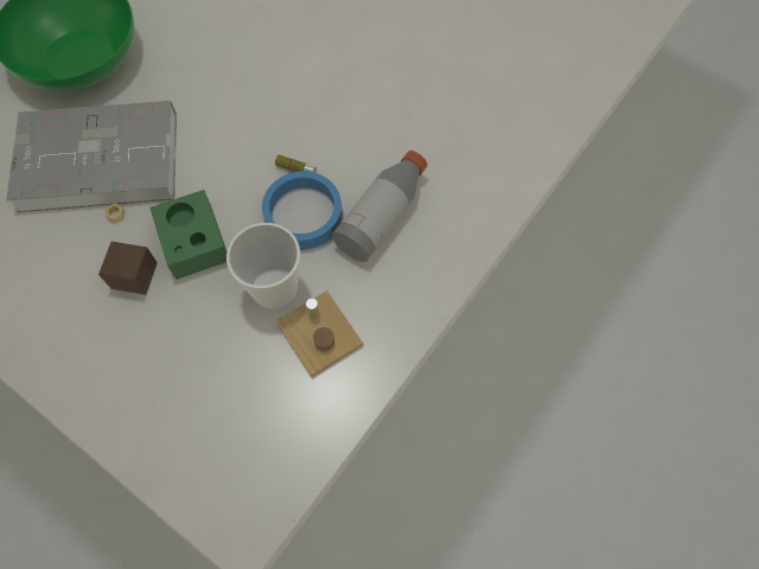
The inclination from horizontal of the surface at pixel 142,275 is 89 degrees.
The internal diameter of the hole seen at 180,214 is 0.03 meters.
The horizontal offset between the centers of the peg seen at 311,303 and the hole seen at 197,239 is 0.15 meters.
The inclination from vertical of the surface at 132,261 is 90 degrees.
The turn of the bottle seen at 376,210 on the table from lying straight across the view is 56 degrees.
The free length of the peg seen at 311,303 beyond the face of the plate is 0.03 meters.
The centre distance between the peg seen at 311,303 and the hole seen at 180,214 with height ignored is 0.19 meters.
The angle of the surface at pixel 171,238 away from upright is 90 degrees.
